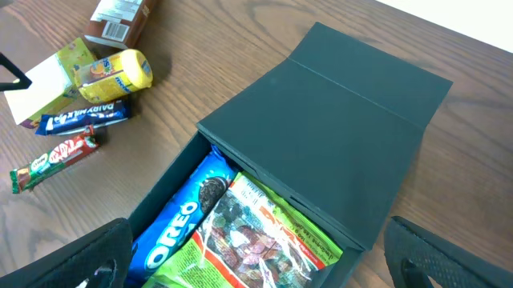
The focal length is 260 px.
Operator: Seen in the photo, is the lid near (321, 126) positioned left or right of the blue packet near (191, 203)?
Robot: right
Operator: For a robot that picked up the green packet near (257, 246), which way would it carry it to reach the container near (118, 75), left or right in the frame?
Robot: left
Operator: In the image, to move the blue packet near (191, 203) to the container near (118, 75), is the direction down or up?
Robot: up
